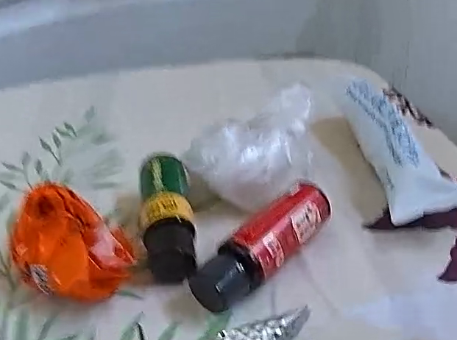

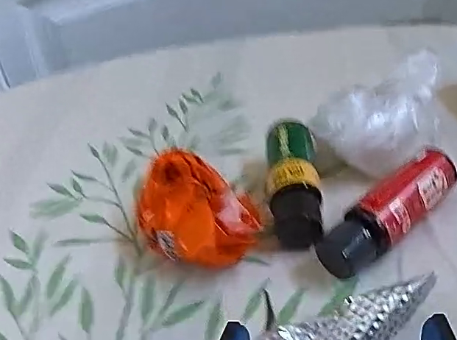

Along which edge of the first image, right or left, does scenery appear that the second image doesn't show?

right

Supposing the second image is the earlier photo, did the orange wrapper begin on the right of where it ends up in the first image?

yes

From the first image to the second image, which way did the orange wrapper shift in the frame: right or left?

right

